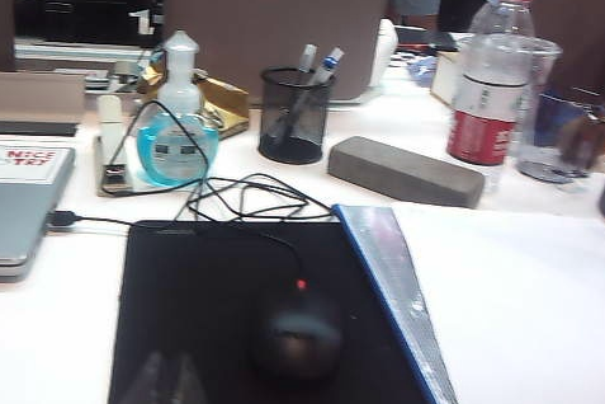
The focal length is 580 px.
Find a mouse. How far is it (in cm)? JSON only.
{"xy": [296, 334], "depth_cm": 36.3}
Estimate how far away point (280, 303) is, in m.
0.394
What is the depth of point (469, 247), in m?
0.497
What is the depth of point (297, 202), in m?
0.599
